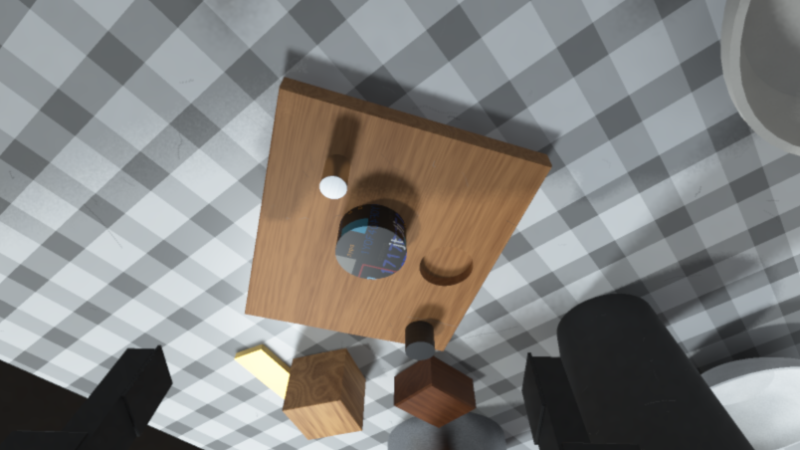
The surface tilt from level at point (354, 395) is 90°.
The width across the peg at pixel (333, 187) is 0.4 inches.
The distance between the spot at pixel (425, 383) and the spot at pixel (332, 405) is 2.0 inches.
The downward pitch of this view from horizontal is 51°.
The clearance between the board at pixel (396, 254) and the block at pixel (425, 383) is 0.5 inches.
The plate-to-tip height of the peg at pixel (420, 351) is 0.5 inches.
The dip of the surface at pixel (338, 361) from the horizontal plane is 90°.
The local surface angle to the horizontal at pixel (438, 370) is 90°.
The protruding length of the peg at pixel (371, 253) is 0.6 inches.
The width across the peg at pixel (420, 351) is 0.6 inches.
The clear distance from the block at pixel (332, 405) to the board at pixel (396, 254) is 0.9 inches.
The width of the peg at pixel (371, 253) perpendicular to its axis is 1.1 inches.
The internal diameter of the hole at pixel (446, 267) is 1.0 inches.
